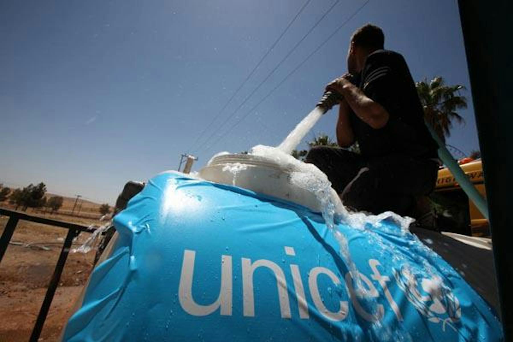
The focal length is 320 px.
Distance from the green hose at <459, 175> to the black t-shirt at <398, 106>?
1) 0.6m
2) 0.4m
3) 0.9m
1)

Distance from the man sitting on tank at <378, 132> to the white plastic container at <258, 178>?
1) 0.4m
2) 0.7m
2)

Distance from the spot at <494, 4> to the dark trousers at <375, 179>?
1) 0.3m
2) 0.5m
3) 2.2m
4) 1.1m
4)

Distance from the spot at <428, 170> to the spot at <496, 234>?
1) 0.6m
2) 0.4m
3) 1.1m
3)

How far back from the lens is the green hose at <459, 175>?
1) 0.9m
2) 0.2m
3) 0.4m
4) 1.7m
4)

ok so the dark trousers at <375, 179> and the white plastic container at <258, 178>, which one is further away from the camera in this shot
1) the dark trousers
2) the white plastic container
1)

